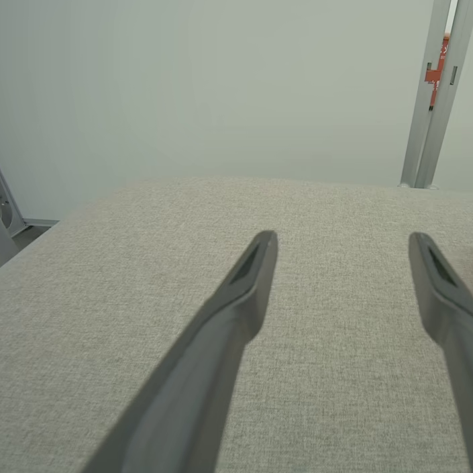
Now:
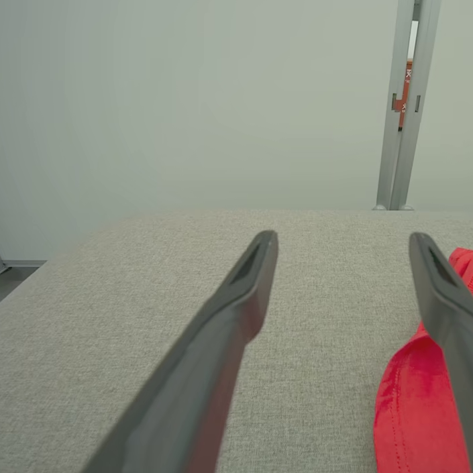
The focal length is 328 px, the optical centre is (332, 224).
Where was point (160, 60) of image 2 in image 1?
[183, 17]
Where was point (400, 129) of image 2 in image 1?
[431, 108]
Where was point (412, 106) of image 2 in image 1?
[447, 79]
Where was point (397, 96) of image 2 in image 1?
[432, 66]
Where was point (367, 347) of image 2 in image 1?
[395, 333]
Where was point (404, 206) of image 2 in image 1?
[430, 186]
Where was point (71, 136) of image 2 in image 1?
[90, 95]
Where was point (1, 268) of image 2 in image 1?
[22, 227]
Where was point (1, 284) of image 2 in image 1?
[21, 241]
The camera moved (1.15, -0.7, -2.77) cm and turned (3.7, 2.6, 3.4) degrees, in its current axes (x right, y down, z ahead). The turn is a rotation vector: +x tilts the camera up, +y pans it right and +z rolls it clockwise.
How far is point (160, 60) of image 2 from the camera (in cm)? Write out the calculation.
In image 1: (183, 17)
Lens distortion: small
Without the rotation = (183, 17) rotated by (-3.7, -2.6, -3.4) degrees = (159, 51)
Disparity in y = 51 - 60 = -9 px, too small to triangulate
Depth by eye ~ 62.7 cm
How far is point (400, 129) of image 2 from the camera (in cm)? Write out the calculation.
In image 1: (431, 108)
Lens distortion: small
Without the rotation = (431, 108) rotated by (-3.7, -2.6, -3.4) degrees = (407, 128)
Disparity in x = 407 - 400 = 7 px, too small to triangulate
Depth by eye ~ 74.0 cm
